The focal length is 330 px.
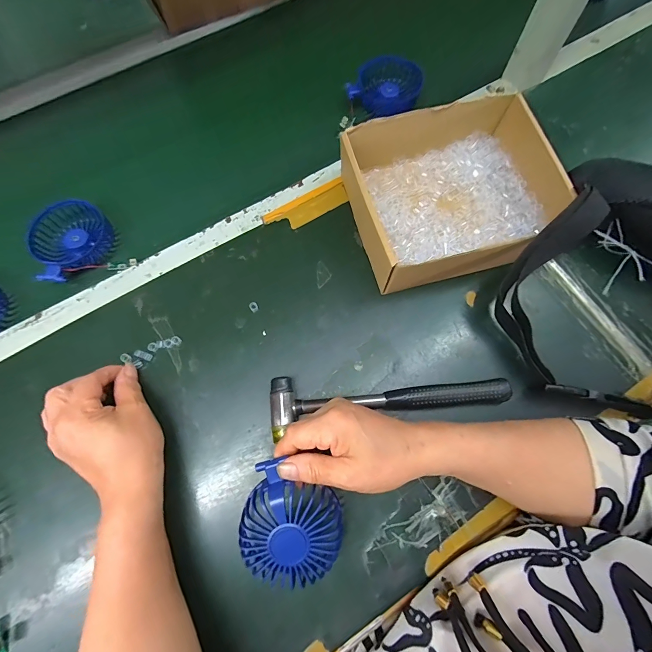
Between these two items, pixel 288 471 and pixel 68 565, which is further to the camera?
pixel 68 565

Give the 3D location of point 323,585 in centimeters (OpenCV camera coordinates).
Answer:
(-0.3, 23.0, 29.5)

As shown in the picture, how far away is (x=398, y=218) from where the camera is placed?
1.261 ft

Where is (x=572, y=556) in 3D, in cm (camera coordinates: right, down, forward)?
(17.1, 16.0, 23.2)

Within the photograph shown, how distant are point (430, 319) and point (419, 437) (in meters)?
0.14

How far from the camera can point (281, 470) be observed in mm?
274

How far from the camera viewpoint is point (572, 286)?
378mm

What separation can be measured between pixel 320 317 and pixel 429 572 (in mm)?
257

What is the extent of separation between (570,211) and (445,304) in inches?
5.48

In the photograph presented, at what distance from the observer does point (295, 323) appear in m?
0.37

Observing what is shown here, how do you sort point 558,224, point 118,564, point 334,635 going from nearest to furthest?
point 118,564 < point 334,635 < point 558,224

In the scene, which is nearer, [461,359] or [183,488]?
[183,488]

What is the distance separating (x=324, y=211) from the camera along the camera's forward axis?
40.7 centimetres

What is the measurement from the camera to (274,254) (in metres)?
0.39

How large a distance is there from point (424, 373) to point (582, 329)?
0.18m

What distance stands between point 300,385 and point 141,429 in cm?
14.8

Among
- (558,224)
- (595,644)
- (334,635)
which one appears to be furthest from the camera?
(558,224)

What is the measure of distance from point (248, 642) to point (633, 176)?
23.22 inches

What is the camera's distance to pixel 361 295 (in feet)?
1.23

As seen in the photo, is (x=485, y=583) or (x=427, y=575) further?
(x=427, y=575)

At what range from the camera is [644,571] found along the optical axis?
202 millimetres

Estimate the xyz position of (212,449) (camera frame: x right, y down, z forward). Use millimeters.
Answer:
(-112, 122, 329)

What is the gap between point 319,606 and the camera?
0.949 ft
